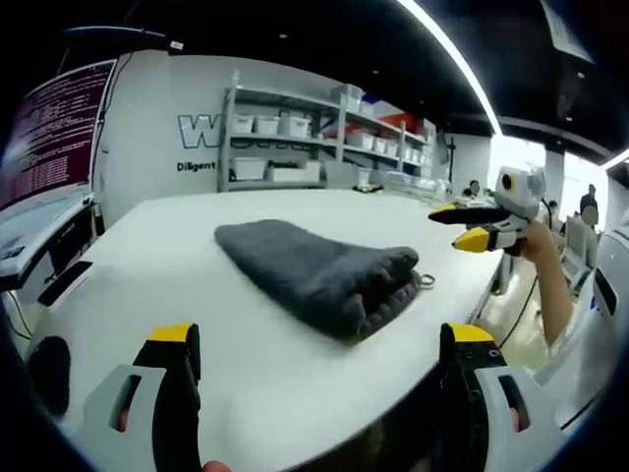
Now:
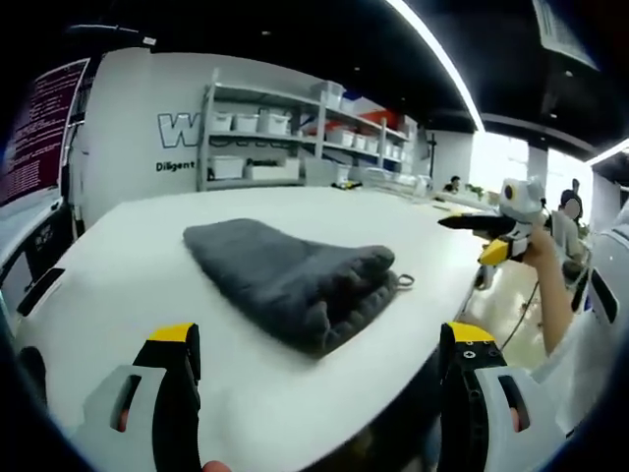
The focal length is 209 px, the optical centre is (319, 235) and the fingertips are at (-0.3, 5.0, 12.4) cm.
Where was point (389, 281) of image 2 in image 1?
[413, 280]
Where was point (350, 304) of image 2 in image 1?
[381, 297]
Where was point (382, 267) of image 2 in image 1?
[408, 266]
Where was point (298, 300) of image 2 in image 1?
[337, 293]
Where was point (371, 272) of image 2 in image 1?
[399, 271]
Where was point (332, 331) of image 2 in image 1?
[366, 321]
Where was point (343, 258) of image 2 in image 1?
[373, 257]
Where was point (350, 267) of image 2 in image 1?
[381, 266]
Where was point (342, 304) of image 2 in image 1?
[374, 297]
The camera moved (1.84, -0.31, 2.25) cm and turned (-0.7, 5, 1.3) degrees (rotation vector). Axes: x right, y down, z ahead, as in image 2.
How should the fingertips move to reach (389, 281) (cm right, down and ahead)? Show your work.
Match in image 1: (413, 280)
Lens distortion: small
Corrected for the turn = (413, 280) rotated by (0.7, -5, -1.3) degrees = (393, 274)
Disparity in y = 274 - 281 = -7 px, too small to triangulate
Depth by eye ≈ 24.4 cm
Right of the camera ≈ 8.7 cm
Down from the camera ≈ 5.7 cm
From the fingertips = (right, down, depth) - fingertips = (8.7, 5.7, 24.4) - (-0.3, 5.0, 12.4) = (9.0, 0.7, 12.0) cm
Between the fingers? no
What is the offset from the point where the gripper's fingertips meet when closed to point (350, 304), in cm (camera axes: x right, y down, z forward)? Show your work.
Match in image 1: (381, 297)
Lens distortion: too large to triangulate
Depth by eye ≈ 19.3 cm
Right of the camera ≈ 3.0 cm
Down from the camera ≈ 6.6 cm
From the fingertips = (right, down, depth) - fingertips = (3.0, 6.6, 19.3) - (-0.3, 5.0, 12.4) = (3.3, 1.6, 6.9) cm
Between the fingers? no
